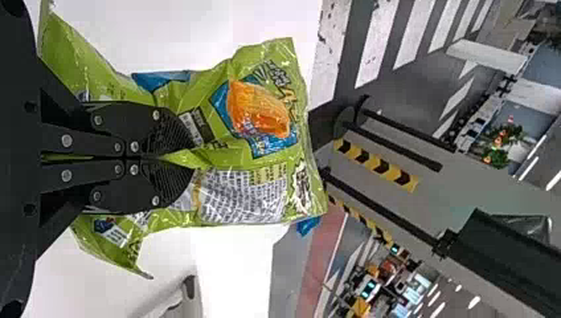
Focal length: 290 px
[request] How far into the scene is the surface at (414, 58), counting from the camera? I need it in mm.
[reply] 3218 millimeters, roughly.
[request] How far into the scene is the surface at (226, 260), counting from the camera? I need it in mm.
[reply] 677 millimeters, roughly.
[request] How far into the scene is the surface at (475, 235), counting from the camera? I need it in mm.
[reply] 1396 millimeters, roughly.
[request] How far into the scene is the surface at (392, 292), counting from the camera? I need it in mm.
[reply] 8711 millimeters, roughly.
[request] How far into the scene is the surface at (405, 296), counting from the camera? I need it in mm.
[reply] 8545 millimeters, roughly.
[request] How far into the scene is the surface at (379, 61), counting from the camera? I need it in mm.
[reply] 2559 millimeters, roughly.
